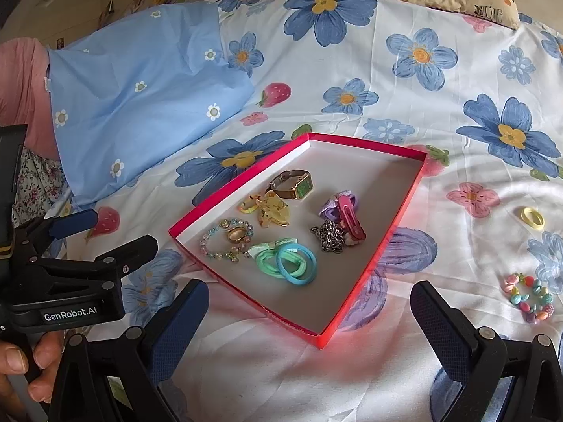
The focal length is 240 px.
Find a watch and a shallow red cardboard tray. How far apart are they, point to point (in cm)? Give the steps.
Watch: pixel (301, 187), depth ≈ 30.6 cm
Shallow red cardboard tray: pixel (382, 173), depth ≈ 32.9 cm
Gap in the image plane ≈ 11.6 cm
Depth gap = 32.9 - 30.6 = 2.3 cm
Total distance = sqrt(gap in the image plane^2 + depth gap^2) = sqrt(11.6^2 + 2.3^2) = 11.8 cm
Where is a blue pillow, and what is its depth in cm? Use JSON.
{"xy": [142, 87], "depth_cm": 58.3}
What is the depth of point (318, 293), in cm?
19.6
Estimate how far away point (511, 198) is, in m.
0.262
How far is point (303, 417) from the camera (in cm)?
11.0
